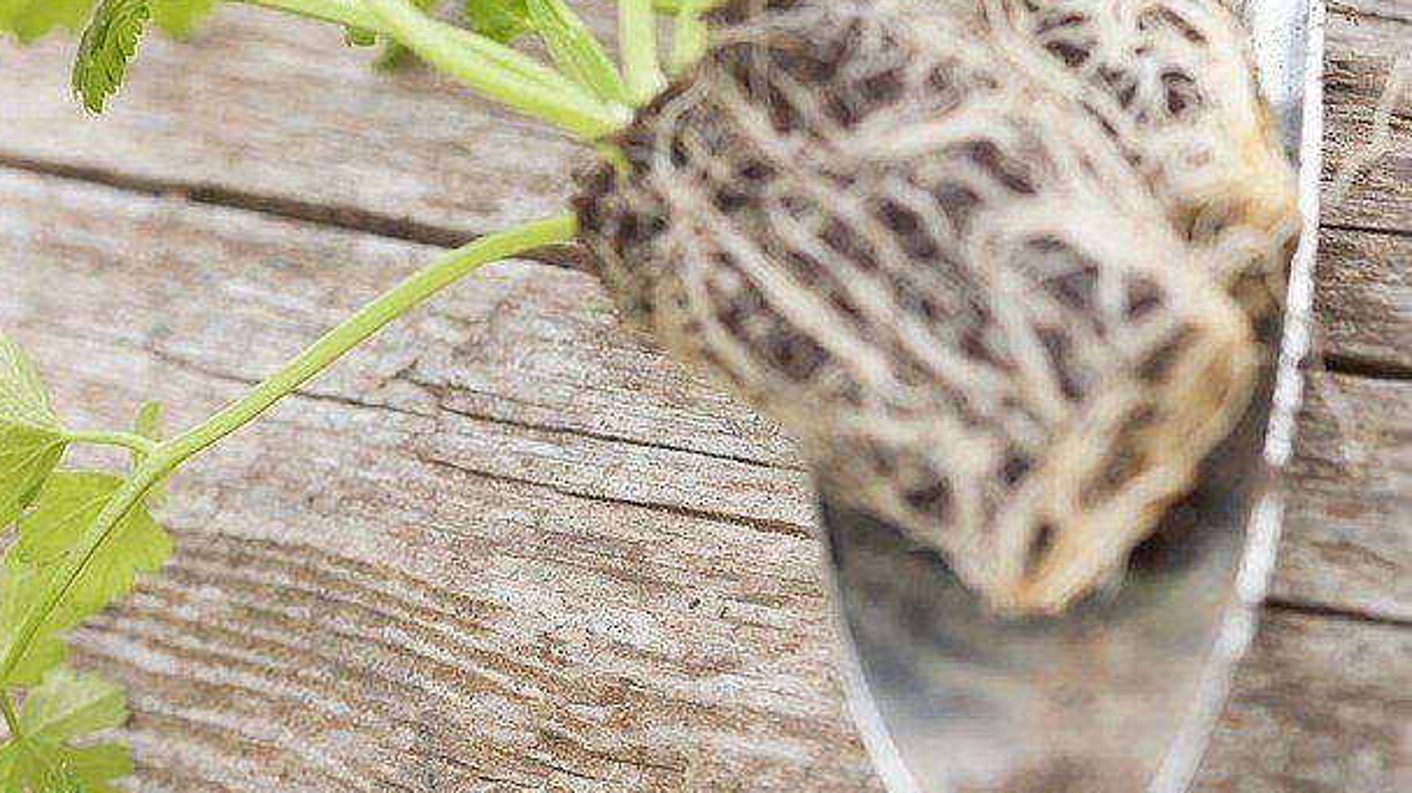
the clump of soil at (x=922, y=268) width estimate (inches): 1.8
